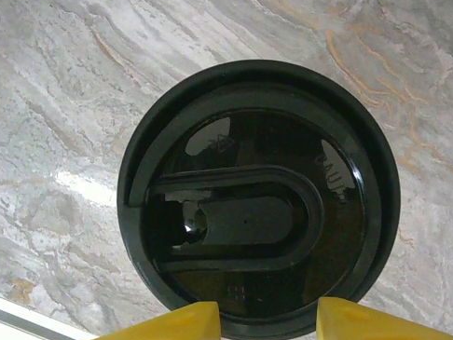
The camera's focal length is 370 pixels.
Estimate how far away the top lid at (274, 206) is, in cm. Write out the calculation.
Real size: about 8.2 cm
Edge pixels: (133, 136), (384, 261)
Size in the image = sqrt((384 - 133)^2 + (261 - 136)^2) = 280 px
Distance = focal length * real size / size in the image = 370 * 8.2 / 280 = 10.8 cm
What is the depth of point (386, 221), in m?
0.103
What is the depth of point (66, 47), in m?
0.212
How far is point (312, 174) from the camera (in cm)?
9.9
